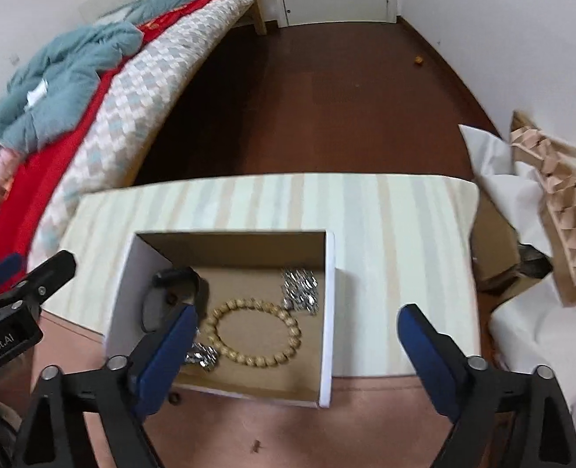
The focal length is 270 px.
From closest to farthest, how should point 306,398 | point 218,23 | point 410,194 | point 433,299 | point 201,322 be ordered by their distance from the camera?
1. point 306,398
2. point 433,299
3. point 201,322
4. point 410,194
5. point 218,23

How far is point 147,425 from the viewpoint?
19.7 centimetres

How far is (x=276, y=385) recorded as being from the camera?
0.21 metres

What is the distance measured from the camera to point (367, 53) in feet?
4.19

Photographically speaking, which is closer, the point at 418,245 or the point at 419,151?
the point at 418,245

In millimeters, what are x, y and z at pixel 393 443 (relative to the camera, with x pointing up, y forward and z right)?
(-178, 164, 87)

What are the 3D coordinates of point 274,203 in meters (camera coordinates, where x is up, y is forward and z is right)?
(0.034, 0.297, -0.015)

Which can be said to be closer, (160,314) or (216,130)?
(160,314)

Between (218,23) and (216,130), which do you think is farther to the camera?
(216,130)

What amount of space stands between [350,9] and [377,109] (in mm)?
1305

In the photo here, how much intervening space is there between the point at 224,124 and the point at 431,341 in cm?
119.4

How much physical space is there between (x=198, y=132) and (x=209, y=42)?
426 millimetres

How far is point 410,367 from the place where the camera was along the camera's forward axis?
0.20m

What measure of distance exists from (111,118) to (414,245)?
61.3cm

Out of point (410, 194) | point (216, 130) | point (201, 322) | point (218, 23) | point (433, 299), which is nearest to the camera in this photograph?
point (433, 299)

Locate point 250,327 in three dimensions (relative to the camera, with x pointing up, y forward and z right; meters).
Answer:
(-0.085, 0.235, -0.034)

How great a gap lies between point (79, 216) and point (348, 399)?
0.46 m

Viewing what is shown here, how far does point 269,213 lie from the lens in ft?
0.96

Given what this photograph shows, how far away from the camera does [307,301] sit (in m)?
0.24

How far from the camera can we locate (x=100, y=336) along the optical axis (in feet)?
0.83

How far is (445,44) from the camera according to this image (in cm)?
99.6

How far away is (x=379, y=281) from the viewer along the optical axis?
238 millimetres

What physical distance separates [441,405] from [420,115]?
117.0 cm
